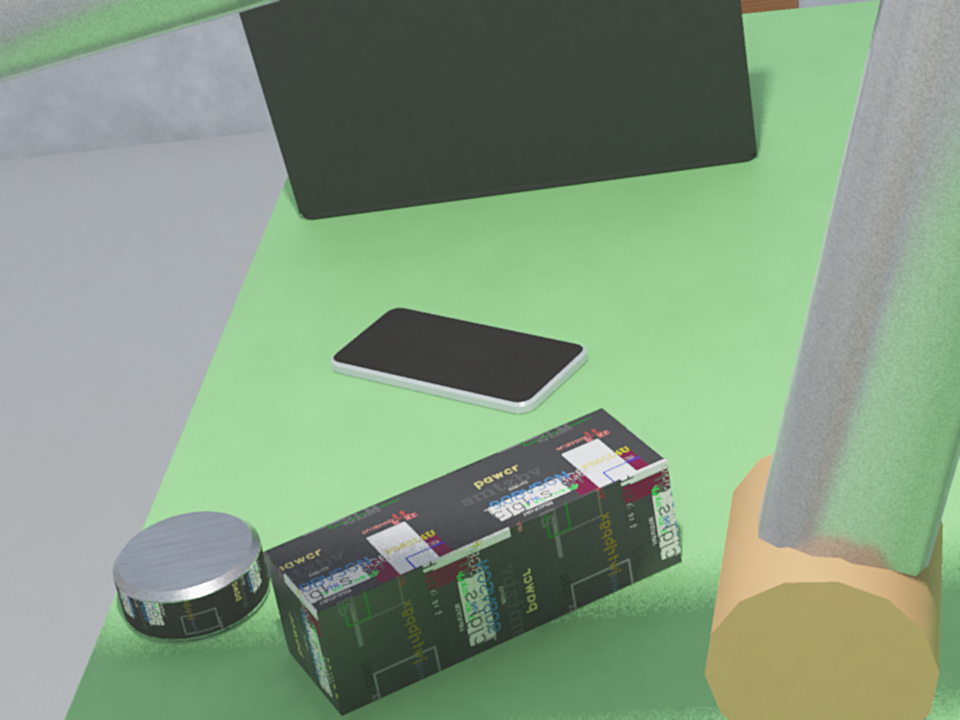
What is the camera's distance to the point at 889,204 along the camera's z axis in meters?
0.83

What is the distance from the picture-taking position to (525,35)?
64.88 inches

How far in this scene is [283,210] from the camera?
1794mm

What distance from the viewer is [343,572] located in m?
1.25

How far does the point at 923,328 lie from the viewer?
85.4 centimetres

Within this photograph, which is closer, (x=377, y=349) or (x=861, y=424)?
(x=861, y=424)

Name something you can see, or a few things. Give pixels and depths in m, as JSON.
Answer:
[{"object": "laptop", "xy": [496, 95], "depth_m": 1.687}, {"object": "phone", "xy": [460, 359], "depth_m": 1.546}]

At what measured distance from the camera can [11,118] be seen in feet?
13.10

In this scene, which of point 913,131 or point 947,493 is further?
point 947,493

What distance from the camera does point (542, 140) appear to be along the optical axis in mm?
1718

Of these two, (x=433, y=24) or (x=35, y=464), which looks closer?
(x=433, y=24)

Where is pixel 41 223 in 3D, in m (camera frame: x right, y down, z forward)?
(-0.691, -0.215, 3.800)

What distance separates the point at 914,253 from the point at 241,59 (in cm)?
314.0

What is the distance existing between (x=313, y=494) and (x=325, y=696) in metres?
0.20

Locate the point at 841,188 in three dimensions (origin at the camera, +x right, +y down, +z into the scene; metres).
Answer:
(0.128, -0.061, 0.857)

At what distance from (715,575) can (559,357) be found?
10.03 inches

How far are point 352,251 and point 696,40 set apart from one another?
28.5cm

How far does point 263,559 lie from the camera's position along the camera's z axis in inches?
53.63
